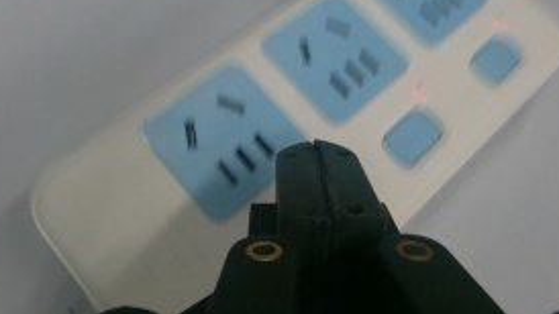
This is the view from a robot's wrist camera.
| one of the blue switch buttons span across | 1.2 cm |
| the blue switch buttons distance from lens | 12.7 cm |
